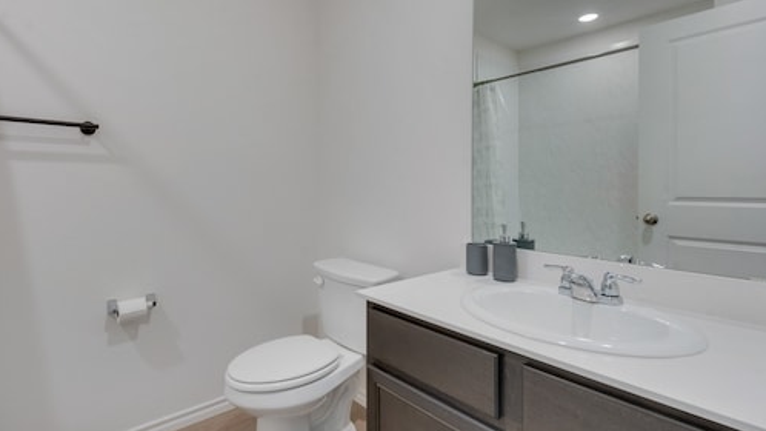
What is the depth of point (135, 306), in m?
1.701
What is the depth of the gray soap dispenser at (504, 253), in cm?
134.7
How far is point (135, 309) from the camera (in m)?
1.695
